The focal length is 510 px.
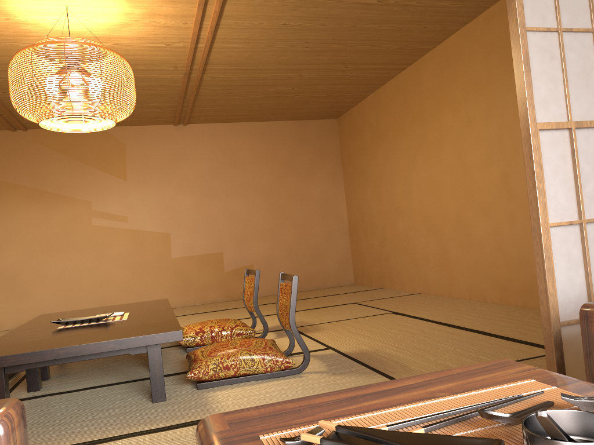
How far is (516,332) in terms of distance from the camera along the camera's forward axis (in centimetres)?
334

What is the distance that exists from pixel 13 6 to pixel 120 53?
1046 millimetres

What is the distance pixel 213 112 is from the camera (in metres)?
6.66

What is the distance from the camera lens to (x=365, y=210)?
707 cm

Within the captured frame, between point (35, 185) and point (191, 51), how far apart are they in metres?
3.30

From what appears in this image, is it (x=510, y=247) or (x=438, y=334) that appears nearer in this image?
(x=438, y=334)

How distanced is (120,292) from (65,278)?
0.70 m

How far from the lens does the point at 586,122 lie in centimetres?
157

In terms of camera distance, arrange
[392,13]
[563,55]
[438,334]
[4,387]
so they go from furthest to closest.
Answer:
[392,13] > [438,334] > [4,387] > [563,55]

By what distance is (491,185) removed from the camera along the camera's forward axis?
447cm

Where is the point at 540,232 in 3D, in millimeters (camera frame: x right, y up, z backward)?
(712, 2, -1505)

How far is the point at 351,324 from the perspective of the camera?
167 inches

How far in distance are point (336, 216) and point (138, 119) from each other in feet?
10.1

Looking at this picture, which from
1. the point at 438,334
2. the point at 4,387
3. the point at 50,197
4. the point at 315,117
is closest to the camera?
the point at 4,387

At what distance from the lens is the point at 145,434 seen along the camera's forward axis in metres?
2.12

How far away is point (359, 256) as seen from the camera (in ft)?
24.3

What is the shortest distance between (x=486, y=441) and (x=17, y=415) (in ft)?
2.24

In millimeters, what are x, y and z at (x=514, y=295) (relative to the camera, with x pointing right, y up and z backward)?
(1825, -530, -4320)

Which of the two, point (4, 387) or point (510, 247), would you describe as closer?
point (4, 387)

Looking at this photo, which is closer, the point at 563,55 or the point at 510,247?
the point at 563,55

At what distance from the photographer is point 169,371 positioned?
10.6 feet

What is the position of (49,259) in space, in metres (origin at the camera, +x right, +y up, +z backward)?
(-3.16, -0.35, -6.55)

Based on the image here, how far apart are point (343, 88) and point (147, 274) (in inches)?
138
